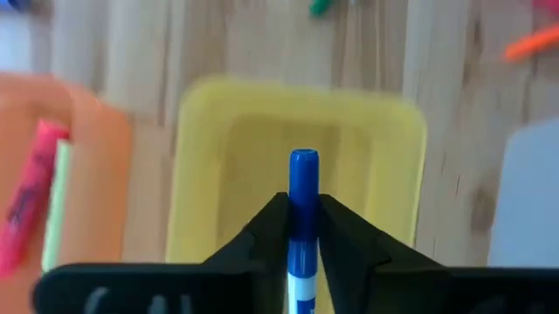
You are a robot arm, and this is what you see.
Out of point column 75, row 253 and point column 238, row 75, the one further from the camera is point column 238, row 75.
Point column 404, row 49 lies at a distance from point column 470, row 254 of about 159 millimeters.
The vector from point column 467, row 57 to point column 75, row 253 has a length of 289 millimeters.
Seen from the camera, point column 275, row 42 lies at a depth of 210 millimeters.
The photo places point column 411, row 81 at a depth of 208 millimeters.
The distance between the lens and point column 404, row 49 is 208 millimeters.
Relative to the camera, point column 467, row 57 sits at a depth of 207 millimeters.
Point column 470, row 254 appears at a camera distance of 207 millimeters.
